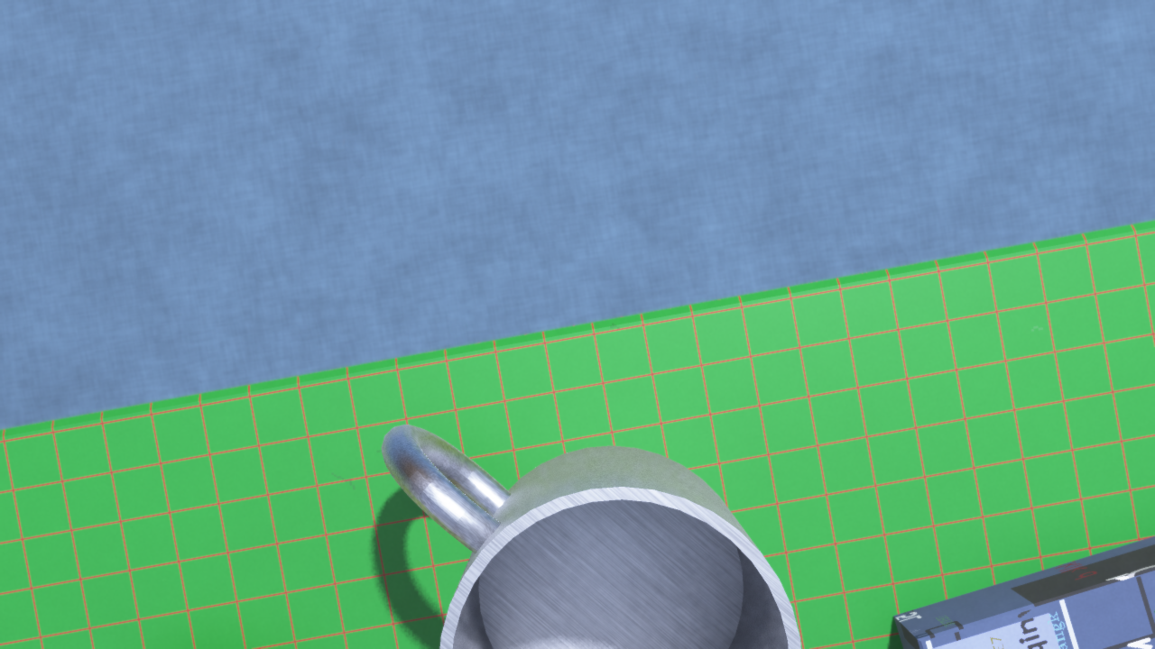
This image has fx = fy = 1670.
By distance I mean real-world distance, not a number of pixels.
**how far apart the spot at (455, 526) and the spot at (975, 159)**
approximately 1.097 m

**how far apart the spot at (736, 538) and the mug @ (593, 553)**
approximately 0.116 m

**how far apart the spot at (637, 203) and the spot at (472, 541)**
approximately 1.030 m

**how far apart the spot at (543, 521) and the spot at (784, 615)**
approximately 0.125 m

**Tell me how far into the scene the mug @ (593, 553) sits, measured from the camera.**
approximately 0.501 m

